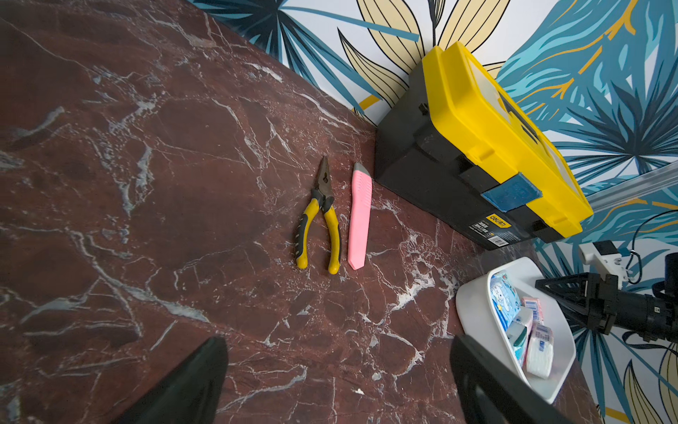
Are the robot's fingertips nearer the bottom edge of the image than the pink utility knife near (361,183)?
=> Yes.
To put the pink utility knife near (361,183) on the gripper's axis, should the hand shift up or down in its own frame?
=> In the gripper frame, the vertical direction toward the pink utility knife near (361,183) is down.
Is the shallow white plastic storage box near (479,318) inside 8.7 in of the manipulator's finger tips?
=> no
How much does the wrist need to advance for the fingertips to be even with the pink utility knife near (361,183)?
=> 27.3 cm forward.
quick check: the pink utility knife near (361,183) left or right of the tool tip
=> From what I can see, right.
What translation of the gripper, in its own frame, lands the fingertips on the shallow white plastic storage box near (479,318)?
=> You'd move 20.0 cm right, 19.3 cm down and 17.4 cm forward.
